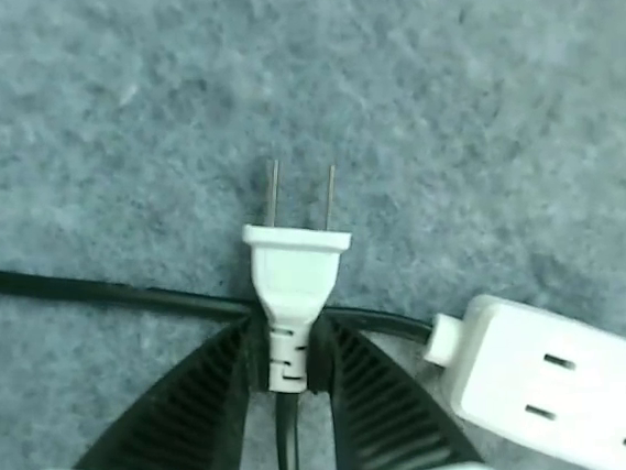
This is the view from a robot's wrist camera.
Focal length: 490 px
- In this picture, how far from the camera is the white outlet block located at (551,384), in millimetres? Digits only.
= 110
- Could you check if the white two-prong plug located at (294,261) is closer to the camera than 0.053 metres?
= no
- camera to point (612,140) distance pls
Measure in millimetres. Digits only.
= 123
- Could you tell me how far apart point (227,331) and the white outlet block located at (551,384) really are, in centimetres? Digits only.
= 7.4
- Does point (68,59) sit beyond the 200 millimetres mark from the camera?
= no
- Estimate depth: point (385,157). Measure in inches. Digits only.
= 4.7
